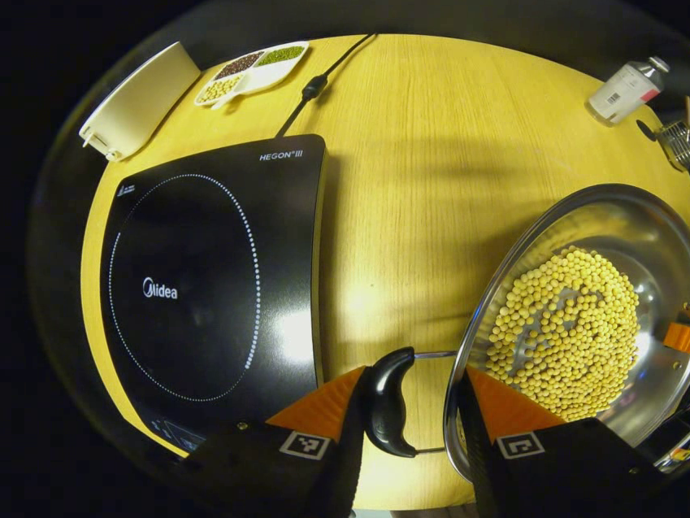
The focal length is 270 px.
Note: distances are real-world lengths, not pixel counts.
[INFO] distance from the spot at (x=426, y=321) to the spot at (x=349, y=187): 5.0 inches
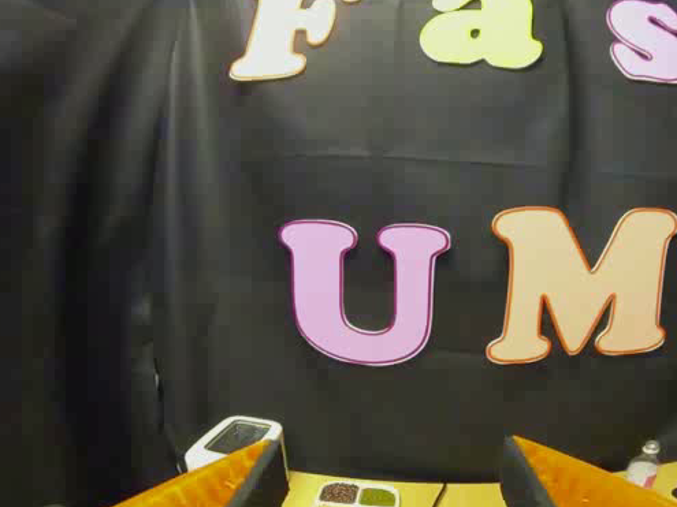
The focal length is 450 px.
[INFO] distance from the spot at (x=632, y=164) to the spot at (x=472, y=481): 32.1 inches
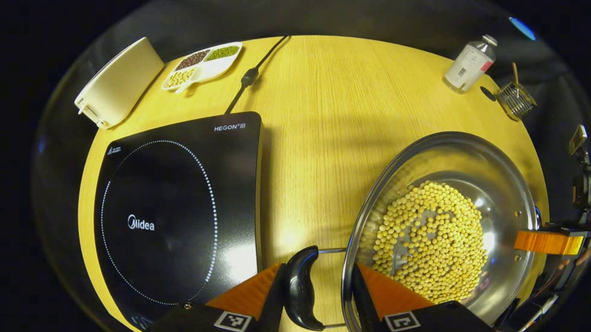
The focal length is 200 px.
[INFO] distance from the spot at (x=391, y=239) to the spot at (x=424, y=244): 1.8 inches
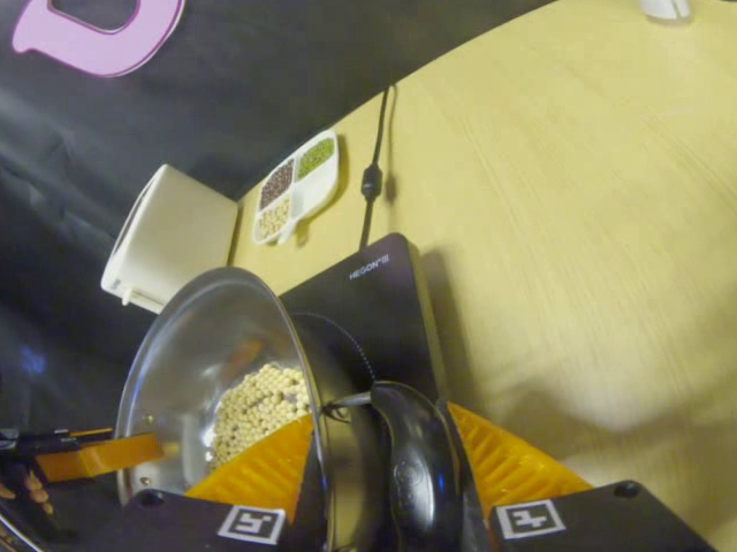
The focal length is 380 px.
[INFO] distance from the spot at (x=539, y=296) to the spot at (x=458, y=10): 16.8 inches
